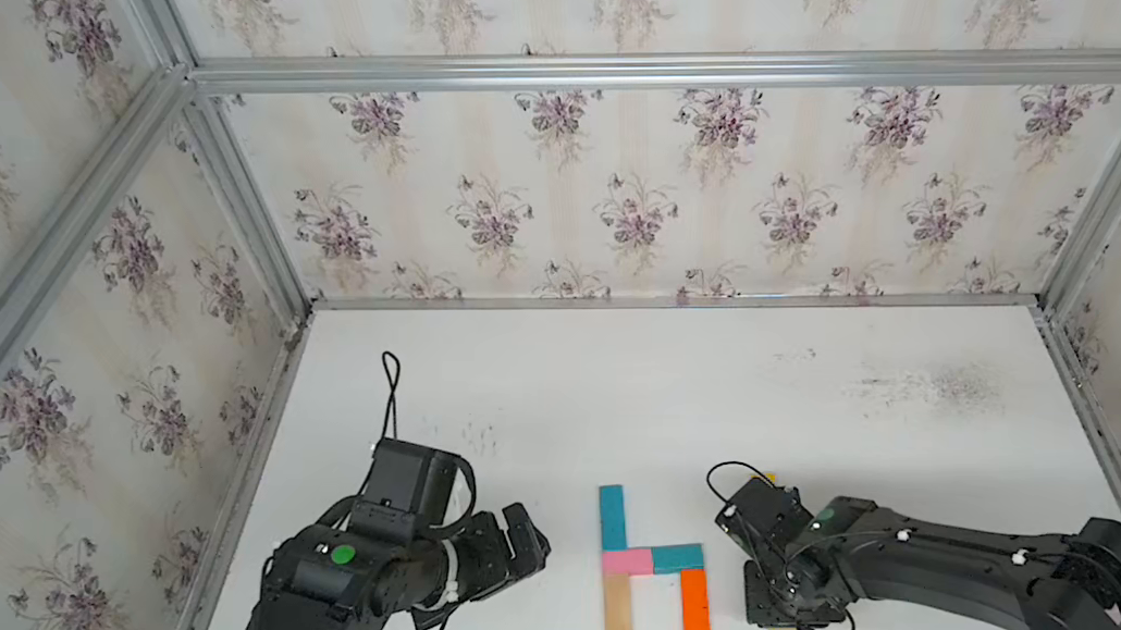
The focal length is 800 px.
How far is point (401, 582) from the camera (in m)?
0.55
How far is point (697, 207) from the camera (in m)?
1.15
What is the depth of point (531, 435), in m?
1.07
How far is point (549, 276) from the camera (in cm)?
123.5
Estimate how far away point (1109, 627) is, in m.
0.47
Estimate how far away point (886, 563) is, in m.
0.60
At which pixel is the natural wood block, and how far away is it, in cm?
(617, 597), 91.6 cm
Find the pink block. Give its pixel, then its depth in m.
(631, 561), 0.942 m
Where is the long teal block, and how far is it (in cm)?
(614, 536), 96.9 cm
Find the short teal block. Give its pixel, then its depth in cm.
(668, 559), 94.2 cm
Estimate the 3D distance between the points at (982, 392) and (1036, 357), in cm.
12.8
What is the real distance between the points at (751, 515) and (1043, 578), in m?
0.28
